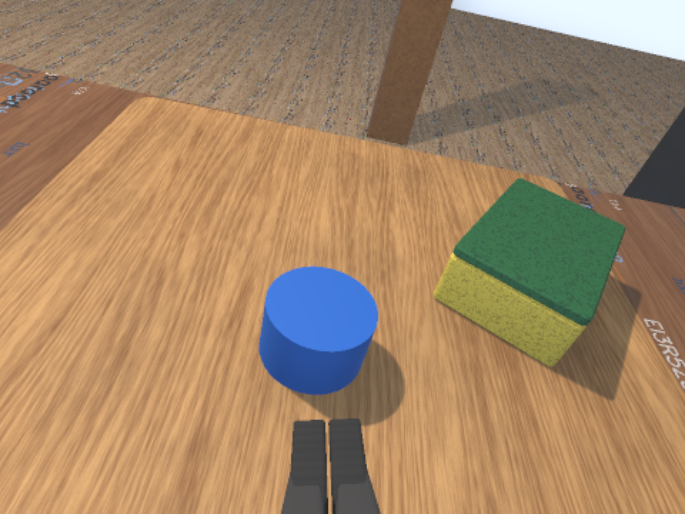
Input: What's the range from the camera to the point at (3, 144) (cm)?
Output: roughly 29.2 centimetres
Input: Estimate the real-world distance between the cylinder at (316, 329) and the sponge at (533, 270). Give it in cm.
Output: roughly 11.8 centimetres
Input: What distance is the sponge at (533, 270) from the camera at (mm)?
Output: roughly 236 millimetres
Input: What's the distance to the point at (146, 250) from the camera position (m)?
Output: roughly 0.245 metres
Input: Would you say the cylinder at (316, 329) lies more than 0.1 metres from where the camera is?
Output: yes
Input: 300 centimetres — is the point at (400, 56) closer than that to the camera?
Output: yes
